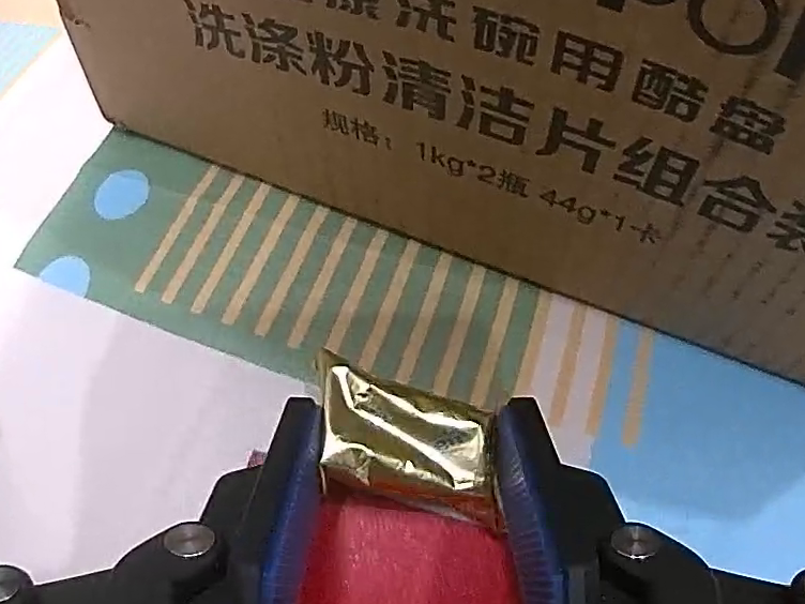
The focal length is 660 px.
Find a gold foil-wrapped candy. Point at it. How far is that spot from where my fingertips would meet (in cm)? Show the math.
Where the fingertips would meet: at (415, 420), depth ≈ 12.9 cm
Gold foil-wrapped candy: at (401, 444), depth ≈ 12.0 cm
Forward = object depth - fingertip depth = 12.0 - 12.9 = -0.9 cm
Right of the fingertips ≈ -0.3 cm
Down from the fingertips ≈ 0.2 cm
Total distance = √(forward² + right² + down²) = √((-0.9)² + (-0.3)² + 0.2²) = 1.0 cm
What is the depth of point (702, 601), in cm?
6.4
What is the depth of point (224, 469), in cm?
12.9
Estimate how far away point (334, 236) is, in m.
0.164
